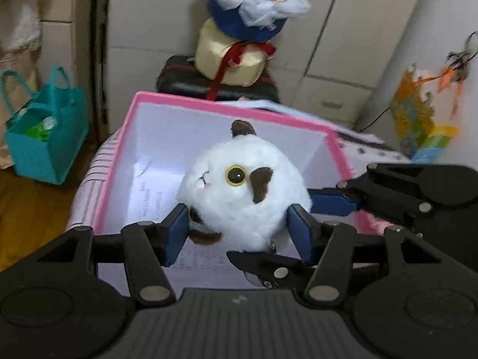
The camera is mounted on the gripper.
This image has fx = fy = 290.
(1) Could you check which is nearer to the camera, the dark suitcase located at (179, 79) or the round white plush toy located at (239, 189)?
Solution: The round white plush toy
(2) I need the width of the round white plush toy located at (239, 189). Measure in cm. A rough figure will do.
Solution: 6 cm
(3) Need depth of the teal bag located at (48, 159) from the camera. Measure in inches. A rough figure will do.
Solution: 28 in
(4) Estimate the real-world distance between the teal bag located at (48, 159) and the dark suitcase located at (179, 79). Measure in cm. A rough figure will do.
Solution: 45 cm
